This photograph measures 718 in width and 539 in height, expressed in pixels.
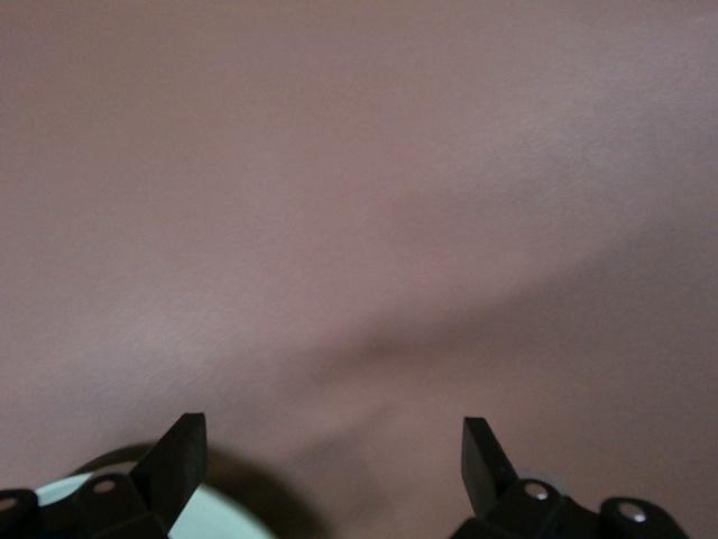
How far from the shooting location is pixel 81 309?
23.3 cm

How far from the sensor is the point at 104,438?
0.765 ft

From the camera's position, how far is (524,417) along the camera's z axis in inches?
8.79

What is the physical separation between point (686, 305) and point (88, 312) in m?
0.314

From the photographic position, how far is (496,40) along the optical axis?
0.222 metres

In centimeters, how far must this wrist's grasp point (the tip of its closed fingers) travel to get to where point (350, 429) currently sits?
6.6

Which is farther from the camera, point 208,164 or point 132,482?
point 208,164

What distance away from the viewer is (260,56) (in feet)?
0.743

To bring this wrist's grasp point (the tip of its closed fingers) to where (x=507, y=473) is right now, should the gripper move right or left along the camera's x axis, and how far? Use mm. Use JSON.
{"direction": "right", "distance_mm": 49}

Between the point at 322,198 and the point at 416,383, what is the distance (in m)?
0.108

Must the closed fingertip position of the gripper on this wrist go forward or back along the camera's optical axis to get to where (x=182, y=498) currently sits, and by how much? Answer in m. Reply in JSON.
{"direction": "back", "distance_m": 0.034}

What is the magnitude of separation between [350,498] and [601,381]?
0.144 m

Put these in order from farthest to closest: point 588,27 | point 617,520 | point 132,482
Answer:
point 588,27 > point 132,482 > point 617,520

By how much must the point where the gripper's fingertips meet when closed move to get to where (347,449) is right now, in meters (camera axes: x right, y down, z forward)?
(0.002, 0.030, 0.063)

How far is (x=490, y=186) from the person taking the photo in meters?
0.223

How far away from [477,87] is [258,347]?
0.176 meters

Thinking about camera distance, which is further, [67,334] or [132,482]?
[67,334]

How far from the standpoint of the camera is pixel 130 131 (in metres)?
0.230

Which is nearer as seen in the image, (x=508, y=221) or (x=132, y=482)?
(x=132, y=482)

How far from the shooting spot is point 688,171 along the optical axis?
0.219 metres

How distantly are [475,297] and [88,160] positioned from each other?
218 mm

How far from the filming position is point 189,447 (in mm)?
136

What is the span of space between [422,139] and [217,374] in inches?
6.42

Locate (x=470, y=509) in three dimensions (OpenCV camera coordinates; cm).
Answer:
(5.6, 12.2, 22.4)

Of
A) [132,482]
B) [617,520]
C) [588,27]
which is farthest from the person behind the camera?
[588,27]

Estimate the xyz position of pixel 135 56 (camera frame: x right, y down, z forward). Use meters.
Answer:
(-0.121, -0.116, 0.230)

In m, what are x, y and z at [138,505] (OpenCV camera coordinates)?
(-0.050, 0.052, 0.096)
